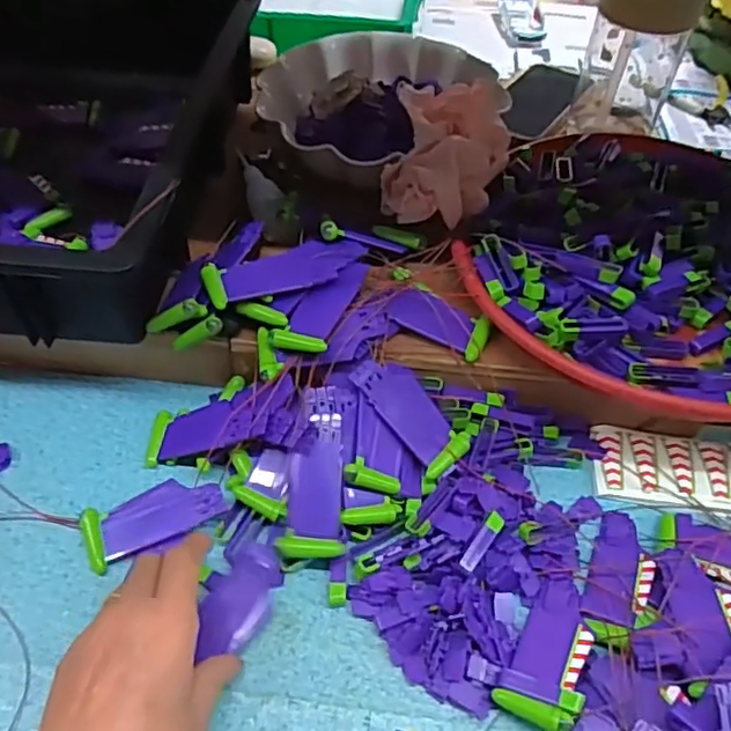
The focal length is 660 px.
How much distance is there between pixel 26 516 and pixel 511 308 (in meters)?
0.359

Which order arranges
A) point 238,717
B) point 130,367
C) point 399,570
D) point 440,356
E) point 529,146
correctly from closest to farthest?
point 238,717 < point 399,570 < point 440,356 < point 130,367 < point 529,146

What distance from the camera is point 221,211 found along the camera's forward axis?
575mm

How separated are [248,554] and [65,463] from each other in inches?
6.11

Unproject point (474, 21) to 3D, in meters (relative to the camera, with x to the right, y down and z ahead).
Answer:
(0.167, -0.526, 1.010)

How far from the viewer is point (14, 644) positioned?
1.276 ft

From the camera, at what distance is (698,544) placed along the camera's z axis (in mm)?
423

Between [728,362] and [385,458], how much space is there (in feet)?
0.813

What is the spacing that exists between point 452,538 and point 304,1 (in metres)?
0.823

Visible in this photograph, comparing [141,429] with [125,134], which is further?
[125,134]

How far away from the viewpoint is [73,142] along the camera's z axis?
60.3cm

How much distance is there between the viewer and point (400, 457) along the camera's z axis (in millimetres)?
440

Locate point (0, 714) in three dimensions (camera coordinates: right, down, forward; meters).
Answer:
(-0.202, 0.193, 0.366)

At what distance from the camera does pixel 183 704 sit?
308mm

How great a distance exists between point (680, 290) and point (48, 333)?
1.453 feet

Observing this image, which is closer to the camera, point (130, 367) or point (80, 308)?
point (80, 308)

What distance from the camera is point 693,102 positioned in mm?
841

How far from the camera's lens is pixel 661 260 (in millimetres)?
469

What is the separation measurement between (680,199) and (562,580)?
12.66 inches

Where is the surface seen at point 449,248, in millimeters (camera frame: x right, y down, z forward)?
(63, -89, 499)

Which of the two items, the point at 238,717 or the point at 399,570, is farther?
the point at 399,570

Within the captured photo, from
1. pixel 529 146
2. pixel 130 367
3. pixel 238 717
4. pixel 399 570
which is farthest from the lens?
pixel 529 146

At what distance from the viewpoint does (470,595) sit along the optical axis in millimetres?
398
